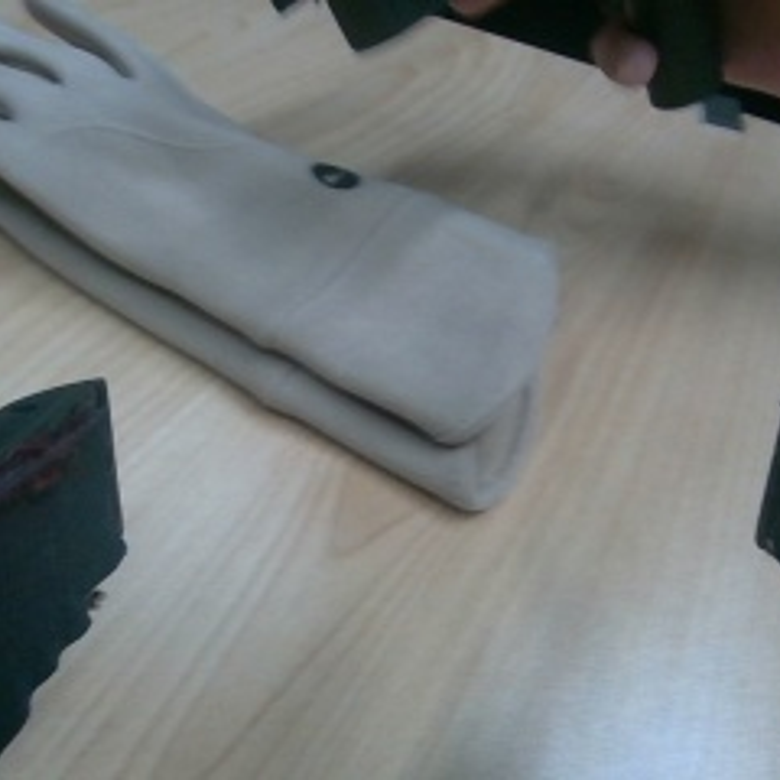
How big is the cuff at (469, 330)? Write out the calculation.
Physical size ~ 5.6 cm
Edge pixels: (350, 264), (538, 368)
Size in the image = sqrt((538 - 350)**2 + (368 - 264)**2) = 215 px
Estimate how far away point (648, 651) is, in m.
0.146
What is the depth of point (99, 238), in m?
0.190
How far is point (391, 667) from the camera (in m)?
0.136
